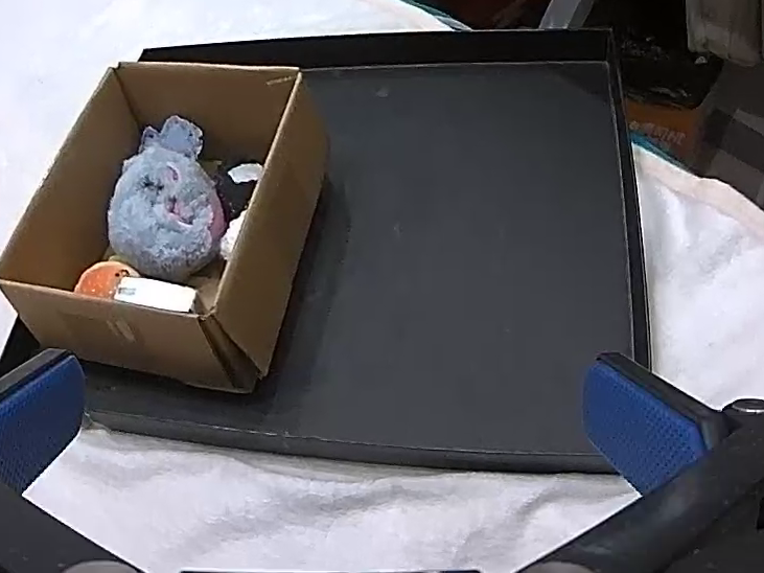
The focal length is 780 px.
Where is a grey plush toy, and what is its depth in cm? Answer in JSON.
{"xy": [162, 212], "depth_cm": 50.6}
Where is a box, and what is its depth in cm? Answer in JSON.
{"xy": [255, 114], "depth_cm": 56.2}
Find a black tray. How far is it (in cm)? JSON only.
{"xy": [435, 340], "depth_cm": 47.9}
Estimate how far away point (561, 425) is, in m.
0.427
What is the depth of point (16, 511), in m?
0.065
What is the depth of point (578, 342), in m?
0.460
